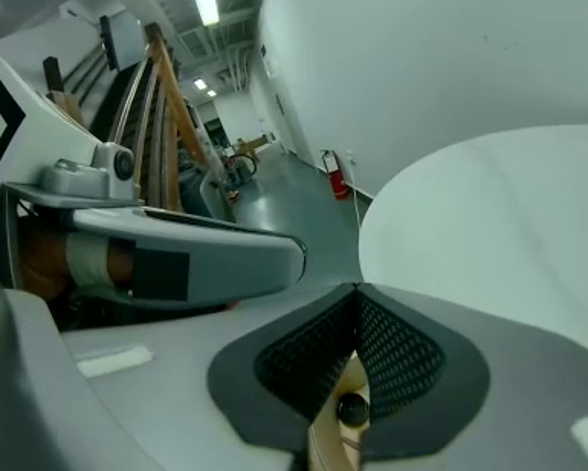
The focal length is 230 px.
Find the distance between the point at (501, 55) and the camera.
0.290 metres.
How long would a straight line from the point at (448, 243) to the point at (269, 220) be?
2.174 metres.
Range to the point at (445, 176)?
0.304 metres.
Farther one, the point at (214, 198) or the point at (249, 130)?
The point at (249, 130).
